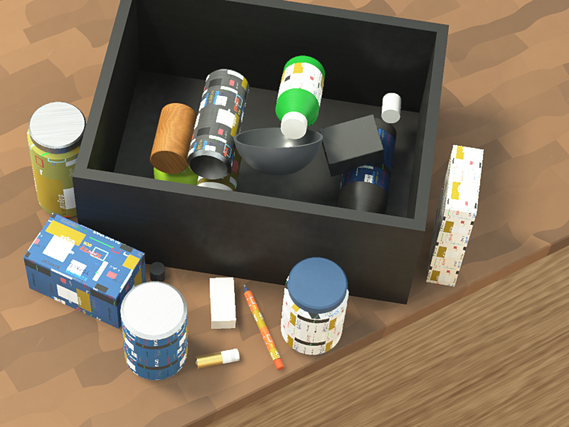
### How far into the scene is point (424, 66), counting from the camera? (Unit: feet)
About 6.1 feet.

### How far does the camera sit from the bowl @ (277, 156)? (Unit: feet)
5.5 feet.

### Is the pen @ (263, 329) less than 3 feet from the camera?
No.

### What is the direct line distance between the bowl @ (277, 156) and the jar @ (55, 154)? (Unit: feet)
About 0.8 feet.

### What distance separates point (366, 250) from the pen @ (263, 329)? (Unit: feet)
approx 0.5 feet

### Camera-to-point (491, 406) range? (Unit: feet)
Roughly 8.9 feet.

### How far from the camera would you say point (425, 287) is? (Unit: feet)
Roughly 5.9 feet.

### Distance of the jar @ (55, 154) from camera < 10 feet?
Yes.

